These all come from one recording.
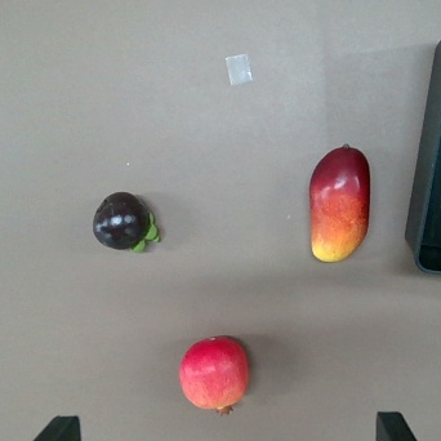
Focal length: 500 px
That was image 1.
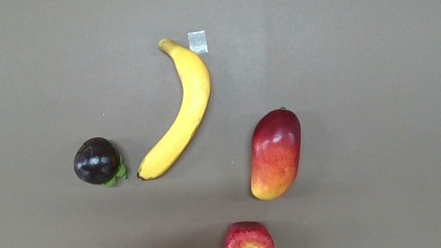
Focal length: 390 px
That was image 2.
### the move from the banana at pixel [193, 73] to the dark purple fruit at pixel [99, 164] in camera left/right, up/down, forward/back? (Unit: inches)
left 4.8 in / down 4.7 in / back 0.1 in

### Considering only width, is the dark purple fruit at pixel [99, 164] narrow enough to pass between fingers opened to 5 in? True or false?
true

